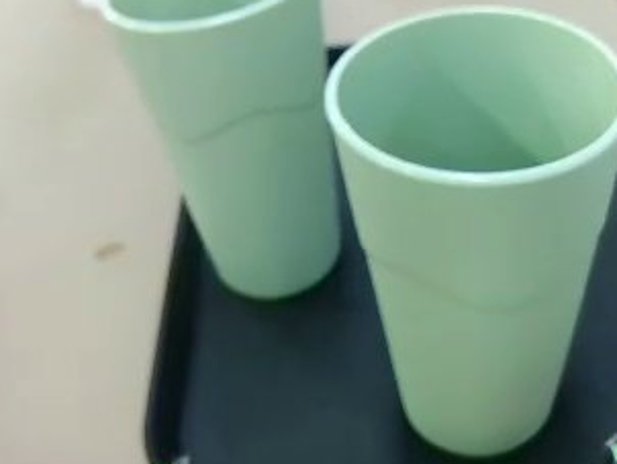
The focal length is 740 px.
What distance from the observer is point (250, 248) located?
340mm

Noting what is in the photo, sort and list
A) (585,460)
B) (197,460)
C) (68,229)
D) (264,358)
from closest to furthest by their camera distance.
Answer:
(585,460) → (197,460) → (264,358) → (68,229)

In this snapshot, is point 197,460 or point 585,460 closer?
point 585,460

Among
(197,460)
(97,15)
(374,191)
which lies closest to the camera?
(374,191)

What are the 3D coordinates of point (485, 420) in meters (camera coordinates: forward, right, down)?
(0.266, 0.065, 0.070)

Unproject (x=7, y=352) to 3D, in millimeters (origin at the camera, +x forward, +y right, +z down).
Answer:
(370, -160, 63)

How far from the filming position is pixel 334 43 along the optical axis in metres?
0.531

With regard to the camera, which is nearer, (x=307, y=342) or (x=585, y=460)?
(x=585, y=460)

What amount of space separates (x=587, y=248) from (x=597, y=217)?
14 mm

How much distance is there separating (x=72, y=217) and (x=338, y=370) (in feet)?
0.662

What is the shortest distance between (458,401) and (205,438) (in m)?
0.120

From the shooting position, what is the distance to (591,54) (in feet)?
0.679

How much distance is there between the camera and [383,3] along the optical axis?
56.6 cm

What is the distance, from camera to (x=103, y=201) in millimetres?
443

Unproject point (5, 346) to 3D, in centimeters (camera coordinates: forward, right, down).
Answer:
(37.3, -16.2, 6.1)

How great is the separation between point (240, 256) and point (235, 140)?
7.5 centimetres

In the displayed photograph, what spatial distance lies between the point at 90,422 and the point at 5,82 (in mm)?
352

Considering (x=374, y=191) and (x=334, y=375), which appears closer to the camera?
(x=374, y=191)

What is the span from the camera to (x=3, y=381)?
14.05 inches

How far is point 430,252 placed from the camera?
0.197 m

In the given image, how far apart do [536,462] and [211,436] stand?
5.50 inches

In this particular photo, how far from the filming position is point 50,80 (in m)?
0.561

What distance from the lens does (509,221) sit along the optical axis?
0.181 metres
